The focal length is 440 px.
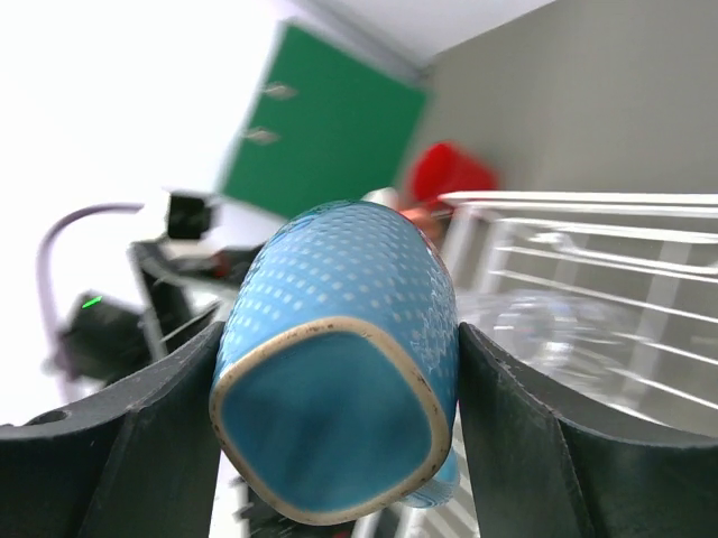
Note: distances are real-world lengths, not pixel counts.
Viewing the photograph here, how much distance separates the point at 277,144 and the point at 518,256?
435mm

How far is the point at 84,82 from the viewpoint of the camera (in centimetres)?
66.5

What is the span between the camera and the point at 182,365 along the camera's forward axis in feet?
0.334

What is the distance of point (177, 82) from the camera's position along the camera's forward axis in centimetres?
71.8

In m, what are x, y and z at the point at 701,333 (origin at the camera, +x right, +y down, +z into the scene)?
(0.259, 0.046, 0.329)

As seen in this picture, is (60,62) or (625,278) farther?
(60,62)

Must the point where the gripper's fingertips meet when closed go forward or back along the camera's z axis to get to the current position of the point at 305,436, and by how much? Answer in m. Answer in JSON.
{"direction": "back", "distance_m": 0.046}

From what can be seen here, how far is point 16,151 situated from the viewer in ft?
2.117

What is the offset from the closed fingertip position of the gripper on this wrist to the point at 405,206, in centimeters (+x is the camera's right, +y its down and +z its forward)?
(6.8, -11.1, 45.8)

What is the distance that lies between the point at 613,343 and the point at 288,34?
0.660 metres

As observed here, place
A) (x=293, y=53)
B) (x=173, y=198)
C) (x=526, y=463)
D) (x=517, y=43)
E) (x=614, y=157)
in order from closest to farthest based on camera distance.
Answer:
(x=526, y=463), (x=173, y=198), (x=614, y=157), (x=517, y=43), (x=293, y=53)

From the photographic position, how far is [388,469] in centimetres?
10.4

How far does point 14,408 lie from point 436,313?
0.858 metres

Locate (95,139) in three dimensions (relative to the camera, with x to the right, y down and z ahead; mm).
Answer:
(-414, -210, 685)

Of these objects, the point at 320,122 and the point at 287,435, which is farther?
the point at 320,122

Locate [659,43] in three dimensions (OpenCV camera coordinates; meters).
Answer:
(0.304, -0.233, 0.440)

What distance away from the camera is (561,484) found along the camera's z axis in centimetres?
7.2

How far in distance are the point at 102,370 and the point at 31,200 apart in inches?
18.58

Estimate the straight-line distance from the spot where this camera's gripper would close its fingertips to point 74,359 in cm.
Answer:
29.4

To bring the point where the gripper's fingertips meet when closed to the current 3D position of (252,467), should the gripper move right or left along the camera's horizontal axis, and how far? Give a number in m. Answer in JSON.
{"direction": "left", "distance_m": 0.022}

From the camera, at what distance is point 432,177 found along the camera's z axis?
603mm

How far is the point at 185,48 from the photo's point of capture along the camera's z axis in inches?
28.10

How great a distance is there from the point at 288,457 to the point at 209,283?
0.190 meters

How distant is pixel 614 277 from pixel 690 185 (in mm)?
97

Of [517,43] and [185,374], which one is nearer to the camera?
[185,374]

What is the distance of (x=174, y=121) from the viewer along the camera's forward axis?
0.727 metres

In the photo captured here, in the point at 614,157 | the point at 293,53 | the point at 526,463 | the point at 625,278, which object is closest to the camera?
the point at 526,463
